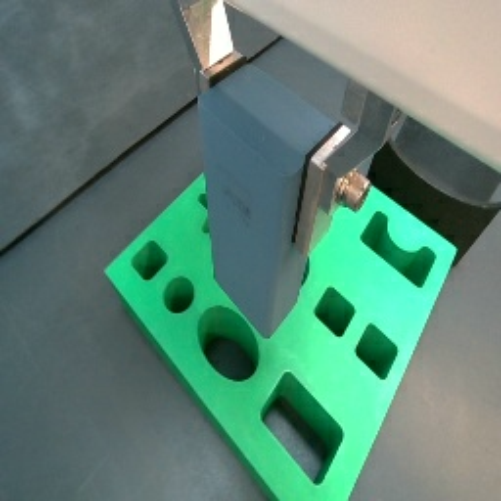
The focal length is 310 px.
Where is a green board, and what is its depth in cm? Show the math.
Pixel: (306, 406)
Opposite edges: (122, 254), (401, 377)
Size in pixels = √((401 − 122)² + (377 − 254)²) = 305 px
Real size ≈ 24.3 cm
Distance = focal length × real size ÷ size in pixels = 310 × 24.3 ÷ 305 = 24.7 cm
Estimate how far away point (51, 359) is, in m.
0.284
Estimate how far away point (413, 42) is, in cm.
6.1
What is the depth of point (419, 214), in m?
0.331
